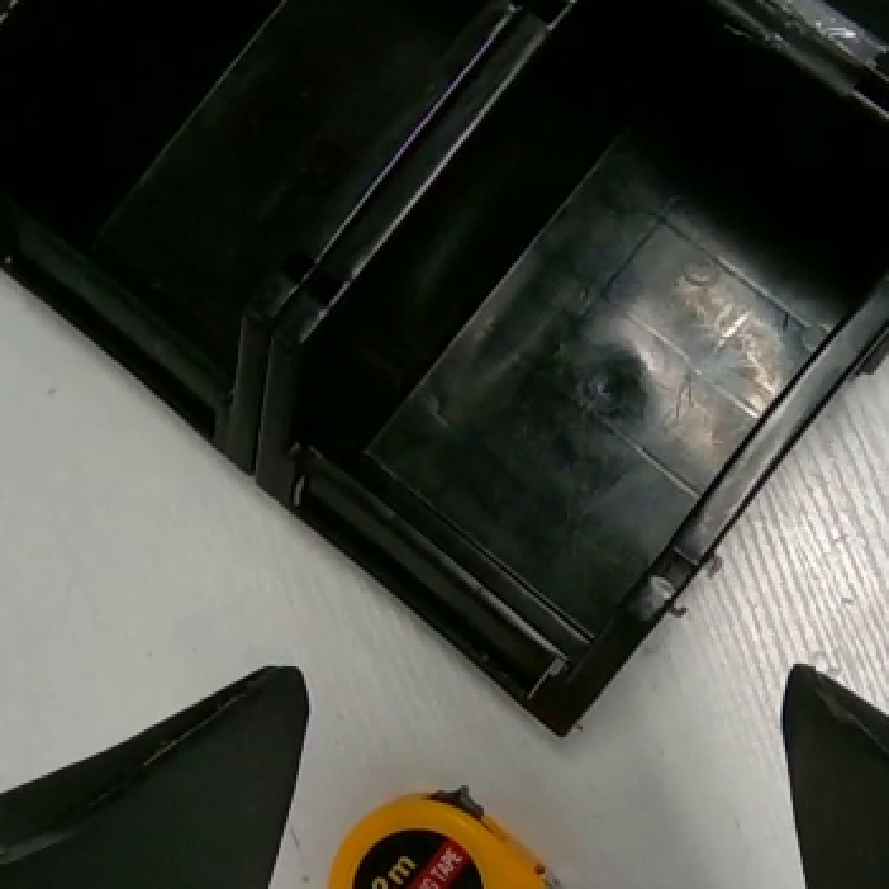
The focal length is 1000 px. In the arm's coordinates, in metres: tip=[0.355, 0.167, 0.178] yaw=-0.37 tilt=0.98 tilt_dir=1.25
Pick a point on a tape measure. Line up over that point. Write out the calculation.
Tape measure: at (434, 885)
Spot straight below the gripper: (588, 685)
Offset right in the image: about -0.047 m
Offset up in the image: about -0.059 m
Image right, in the arm's axes = (cos(yaw), sin(yaw)) = (cos(-0.37), sin(-0.37)) = (0.932, -0.362)
Image up, in the arm's axes = (-sin(yaw), cos(yaw)) = (0.362, 0.932)
Move = offset right * image right + offset up * image up = -0.047 * (0.932, -0.362) + (-0.059) * (0.362, 0.932) = (-0.065, -0.038) m
Target = tip + move = (0.355, 0.167) + (-0.065, -0.038) = (0.290, 0.129) m
Distance to move = sqrt((-0.065)^2 + (-0.038)^2) = 0.075 m
Lined up before the move (within 0.02 m)? 0.075 >= 0.02, so no
